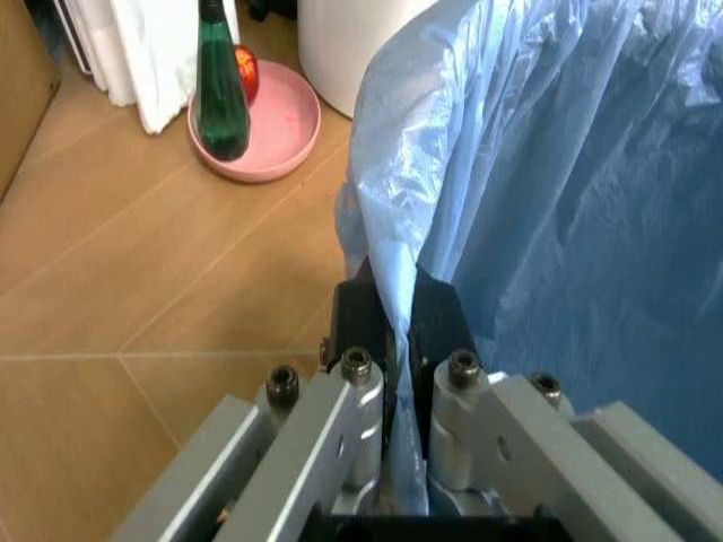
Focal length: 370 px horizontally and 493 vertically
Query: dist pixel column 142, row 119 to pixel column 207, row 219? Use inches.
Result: 6
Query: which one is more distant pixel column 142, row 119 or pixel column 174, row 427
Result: pixel column 142, row 119
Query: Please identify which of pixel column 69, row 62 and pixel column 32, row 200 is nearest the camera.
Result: pixel column 32, row 200
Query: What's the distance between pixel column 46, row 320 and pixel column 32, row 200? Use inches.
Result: 6
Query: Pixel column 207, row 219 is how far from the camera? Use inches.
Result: 21
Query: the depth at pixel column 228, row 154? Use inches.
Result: 22
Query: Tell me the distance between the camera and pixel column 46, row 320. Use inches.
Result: 17
